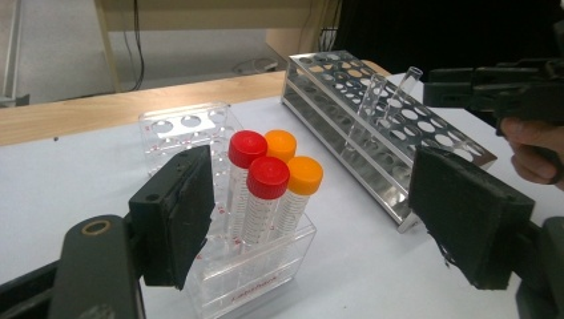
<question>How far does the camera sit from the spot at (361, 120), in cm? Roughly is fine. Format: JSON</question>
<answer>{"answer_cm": 30}</answer>
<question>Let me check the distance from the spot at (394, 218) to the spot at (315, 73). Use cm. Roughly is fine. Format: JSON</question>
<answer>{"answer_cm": 19}</answer>
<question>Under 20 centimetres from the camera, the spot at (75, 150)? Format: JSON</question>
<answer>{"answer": false}</answer>
